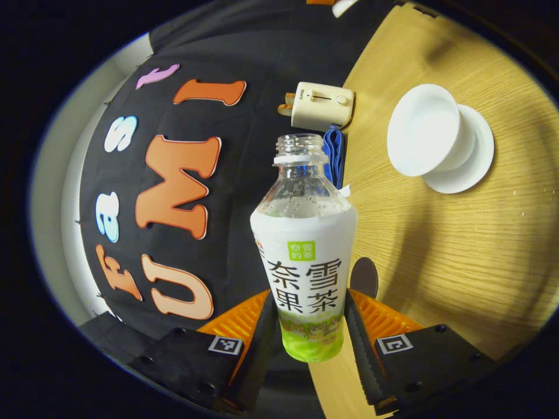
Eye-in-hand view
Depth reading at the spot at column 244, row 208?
58.4 centimetres
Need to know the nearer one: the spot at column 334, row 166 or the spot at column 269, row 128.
the spot at column 334, row 166
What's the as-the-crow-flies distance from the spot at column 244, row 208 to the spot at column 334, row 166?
31.0 centimetres
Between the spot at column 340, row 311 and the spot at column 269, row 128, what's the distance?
61.7 centimetres
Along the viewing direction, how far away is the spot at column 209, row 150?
56.5 centimetres
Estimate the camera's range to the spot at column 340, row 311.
10.6 centimetres
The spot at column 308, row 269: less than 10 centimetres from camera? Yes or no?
yes
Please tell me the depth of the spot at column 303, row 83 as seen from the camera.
37.0 centimetres
